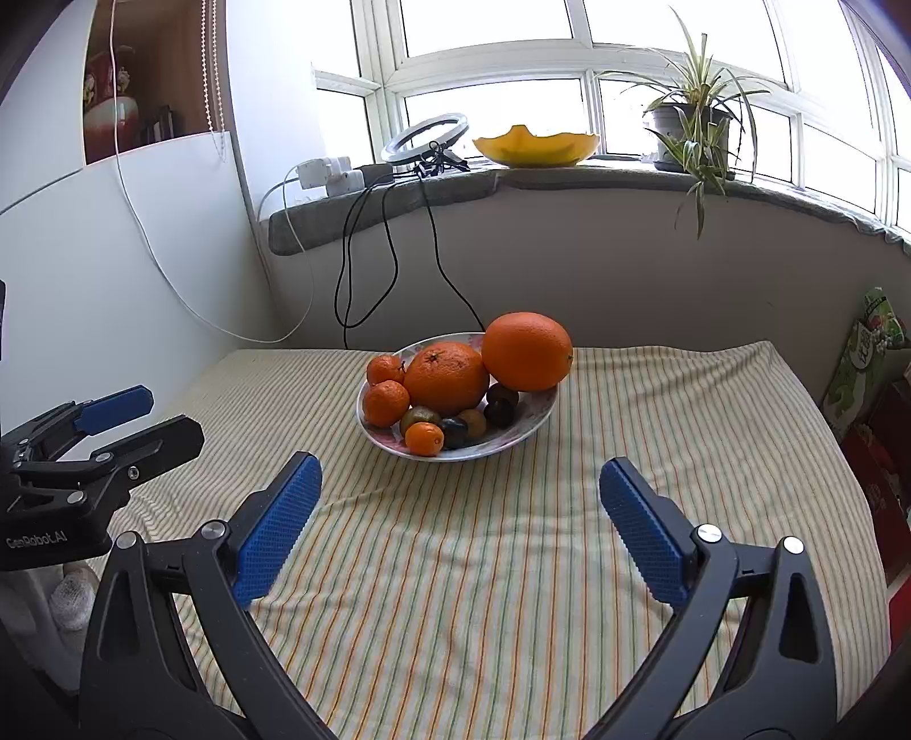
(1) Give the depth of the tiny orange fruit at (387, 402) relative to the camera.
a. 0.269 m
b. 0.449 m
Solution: a
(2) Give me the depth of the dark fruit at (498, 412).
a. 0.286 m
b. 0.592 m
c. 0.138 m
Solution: a
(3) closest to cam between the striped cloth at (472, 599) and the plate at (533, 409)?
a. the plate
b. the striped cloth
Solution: b
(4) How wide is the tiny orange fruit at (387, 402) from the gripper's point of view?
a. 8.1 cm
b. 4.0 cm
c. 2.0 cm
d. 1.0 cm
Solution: b
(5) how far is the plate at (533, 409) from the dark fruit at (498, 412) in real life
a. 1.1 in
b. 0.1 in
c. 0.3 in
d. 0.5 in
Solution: a
